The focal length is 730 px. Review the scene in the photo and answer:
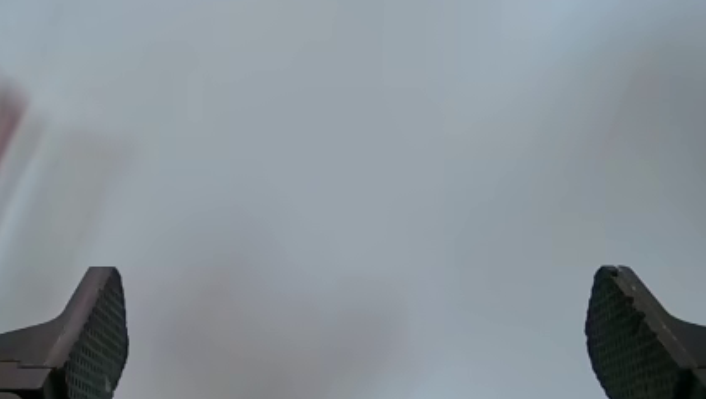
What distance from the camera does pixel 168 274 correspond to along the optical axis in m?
0.414

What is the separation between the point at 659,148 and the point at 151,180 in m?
0.323

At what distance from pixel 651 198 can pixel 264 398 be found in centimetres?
27.5

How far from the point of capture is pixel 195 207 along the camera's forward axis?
0.427 metres

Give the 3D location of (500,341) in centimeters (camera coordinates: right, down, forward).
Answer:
(8.9, 8.6, 44.6)

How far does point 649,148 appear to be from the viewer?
0.488m

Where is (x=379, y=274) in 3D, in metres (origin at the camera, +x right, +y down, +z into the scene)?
(0.015, 0.045, 0.440)

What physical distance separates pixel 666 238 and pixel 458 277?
138 millimetres

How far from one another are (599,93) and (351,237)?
0.624 feet

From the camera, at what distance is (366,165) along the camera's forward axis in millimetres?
452

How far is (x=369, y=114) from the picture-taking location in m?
0.460

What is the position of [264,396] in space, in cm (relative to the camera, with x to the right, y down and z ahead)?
(-5.1, 11.3, 40.8)

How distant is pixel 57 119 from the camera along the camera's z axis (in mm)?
425

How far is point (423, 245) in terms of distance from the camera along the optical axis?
1.470 feet

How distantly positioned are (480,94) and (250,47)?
148mm

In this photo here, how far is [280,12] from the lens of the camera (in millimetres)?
465

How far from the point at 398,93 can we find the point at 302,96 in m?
0.060

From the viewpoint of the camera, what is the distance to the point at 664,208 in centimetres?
48.0
